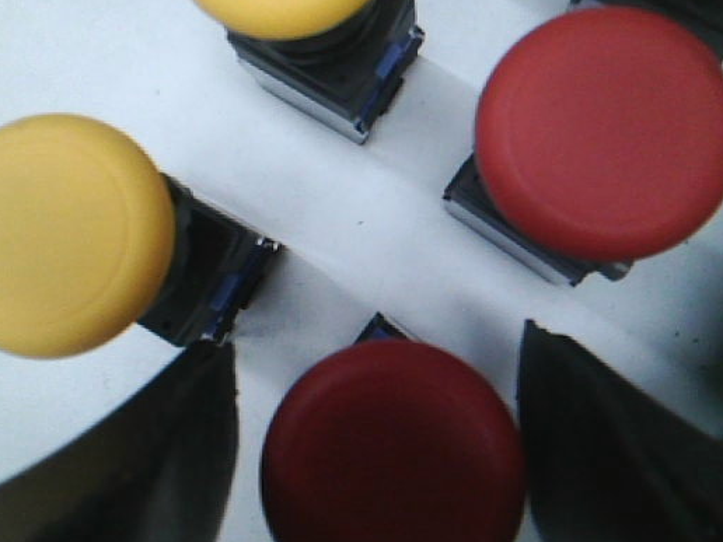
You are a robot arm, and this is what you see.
Input: The spot at (x=642, y=266) — depth? [m] Use a full sentence.
Output: The distance from the camera to the spot at (x=642, y=266) is 0.168 m.
Input: What's the camera depth reading for the spot at (x=570, y=164)? [m] Use a full sentence.
Output: The camera depth at the spot at (x=570, y=164) is 0.097 m.
Input: How far away from the viewer does the spot at (x=343, y=415) sit? [m] Use a full sentence.
Output: The distance from the camera to the spot at (x=343, y=415) comes out to 0.099 m.
Input: How far away from the viewer does the spot at (x=108, y=129) sit? [m] Use a full sentence.
Output: The image puts the spot at (x=108, y=129) at a depth of 0.107 m.
